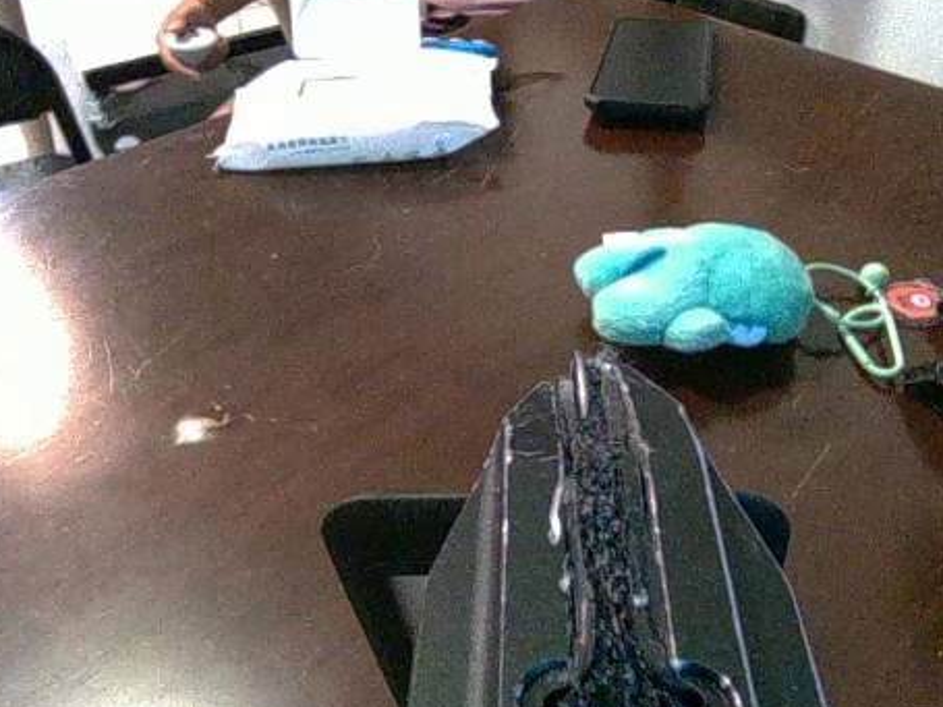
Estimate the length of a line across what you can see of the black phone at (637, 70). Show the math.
Actual size ~ 7.3 cm
Opposite edges: (597, 69), (710, 74)
Size in the image = sqrt((710 - 597)**2 + (74 - 69)**2) = 113 px
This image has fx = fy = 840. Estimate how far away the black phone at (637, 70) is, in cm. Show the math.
Depth = focal length * actual size / size in the image = 840 * 7.3 / 113 = 54.3 cm
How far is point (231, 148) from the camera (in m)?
0.492
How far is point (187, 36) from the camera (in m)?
1.044
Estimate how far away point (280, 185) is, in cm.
48.6
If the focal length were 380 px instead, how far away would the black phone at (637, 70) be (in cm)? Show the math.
Depth = focal length * actual size / size in the image = 380 * 7.3 / 113 = 24.5 cm
